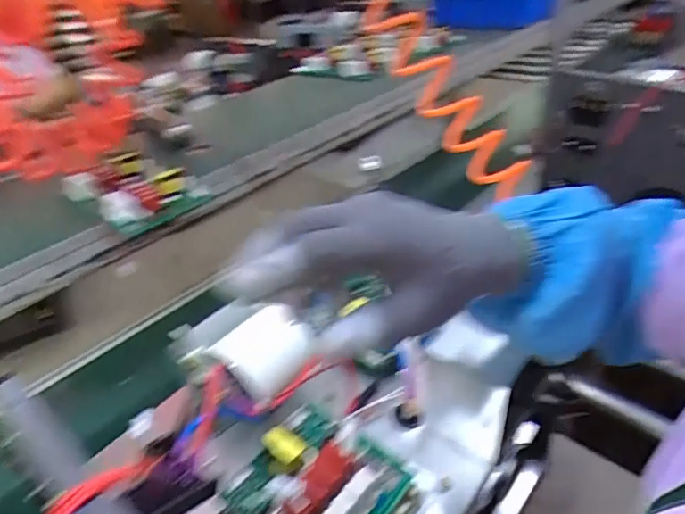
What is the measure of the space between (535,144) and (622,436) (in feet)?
1.631

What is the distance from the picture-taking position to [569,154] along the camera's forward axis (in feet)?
2.704

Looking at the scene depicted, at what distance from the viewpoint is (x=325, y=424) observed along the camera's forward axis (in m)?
0.444

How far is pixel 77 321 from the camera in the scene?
1.069m

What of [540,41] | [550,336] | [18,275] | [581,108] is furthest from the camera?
[540,41]

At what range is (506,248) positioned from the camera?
0.960ft

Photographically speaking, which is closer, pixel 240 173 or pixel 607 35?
pixel 240 173

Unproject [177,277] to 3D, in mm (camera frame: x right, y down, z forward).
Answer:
(-373, 47, 1119)

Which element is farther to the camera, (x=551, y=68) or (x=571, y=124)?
(x=551, y=68)

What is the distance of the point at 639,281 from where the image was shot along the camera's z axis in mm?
314

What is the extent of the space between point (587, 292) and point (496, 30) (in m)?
1.021

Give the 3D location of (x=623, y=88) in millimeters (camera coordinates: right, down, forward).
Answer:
(458, -275, 811)

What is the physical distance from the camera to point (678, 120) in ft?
2.380

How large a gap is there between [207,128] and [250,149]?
0.121m

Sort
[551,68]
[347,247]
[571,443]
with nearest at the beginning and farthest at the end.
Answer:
[347,247]
[571,443]
[551,68]

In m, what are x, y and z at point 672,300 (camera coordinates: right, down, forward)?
(0.198, 0.026, 0.297)

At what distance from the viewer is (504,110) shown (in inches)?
74.91

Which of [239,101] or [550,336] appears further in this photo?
[239,101]

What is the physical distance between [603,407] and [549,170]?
392 millimetres

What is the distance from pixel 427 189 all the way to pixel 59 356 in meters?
0.964

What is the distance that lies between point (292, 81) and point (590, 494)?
0.887 meters

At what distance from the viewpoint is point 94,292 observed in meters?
1.058

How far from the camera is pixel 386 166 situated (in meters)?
1.636
